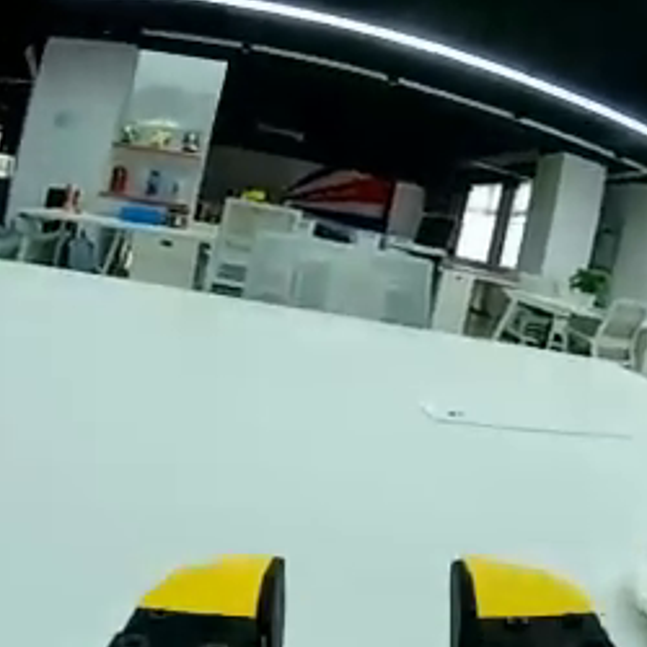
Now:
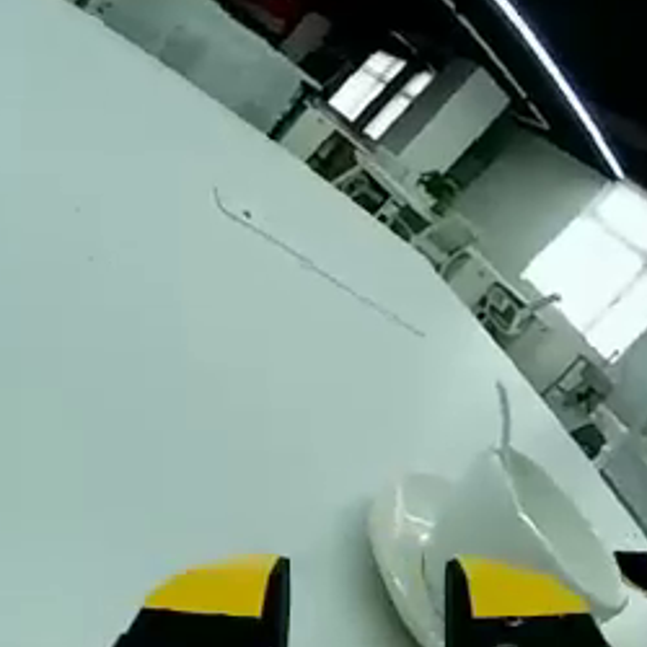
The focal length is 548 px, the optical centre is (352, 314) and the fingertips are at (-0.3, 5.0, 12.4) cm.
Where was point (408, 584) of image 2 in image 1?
out of view
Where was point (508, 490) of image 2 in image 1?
out of view
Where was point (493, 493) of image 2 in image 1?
out of view
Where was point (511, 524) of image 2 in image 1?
out of view
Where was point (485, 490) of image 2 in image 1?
out of view
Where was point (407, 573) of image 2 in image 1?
out of view
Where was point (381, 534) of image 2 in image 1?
[644, 595]
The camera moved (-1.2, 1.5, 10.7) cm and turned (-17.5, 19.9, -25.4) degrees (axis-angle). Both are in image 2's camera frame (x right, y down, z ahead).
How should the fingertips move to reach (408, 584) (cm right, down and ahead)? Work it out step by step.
Same point in image 1: out of view, so can't triangulate
Depth by eye ≈ 20.5 cm
Right of the camera ≈ 2.3 cm
Down from the camera ≈ 11.1 cm
From the fingertips = (right, down, depth) - fingertips = (2.3, 11.1, 20.5) - (-0.3, 5.0, 12.4) = (2.6, 6.1, 8.1) cm
Between the fingers? no
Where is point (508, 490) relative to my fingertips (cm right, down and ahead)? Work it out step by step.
Same point in image 1: out of view, so can't triangulate
Depth by eye ≈ 19.2 cm
Right of the camera ≈ 5.8 cm
Down from the camera ≈ 6.6 cm
From the fingertips = (right, down, depth) - fingertips = (5.8, 6.6, 19.2) - (-0.3, 5.0, 12.4) = (6.1, 1.6, 6.8) cm
Between the fingers? no
